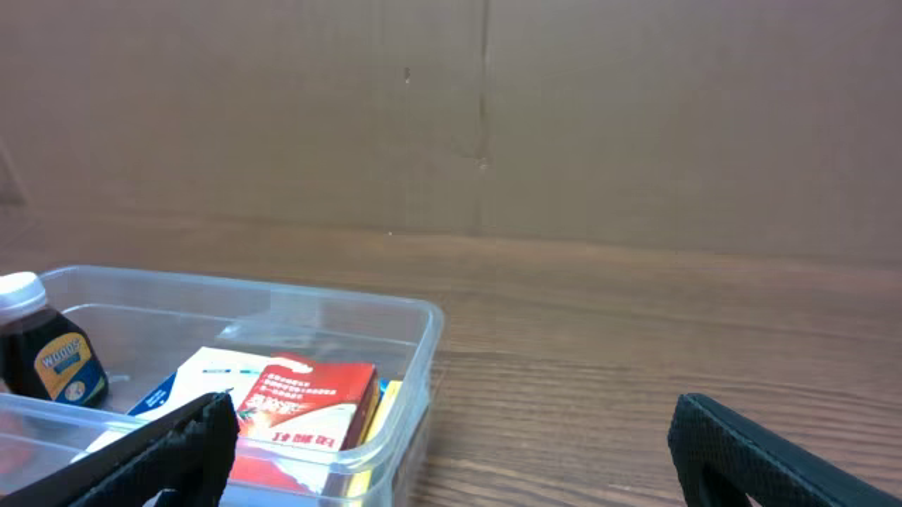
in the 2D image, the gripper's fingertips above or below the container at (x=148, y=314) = Below.
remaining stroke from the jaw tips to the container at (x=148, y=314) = 234 mm.
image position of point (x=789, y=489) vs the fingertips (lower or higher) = Lower.
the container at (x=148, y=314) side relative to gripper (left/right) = Left.
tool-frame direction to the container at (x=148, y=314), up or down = Down.
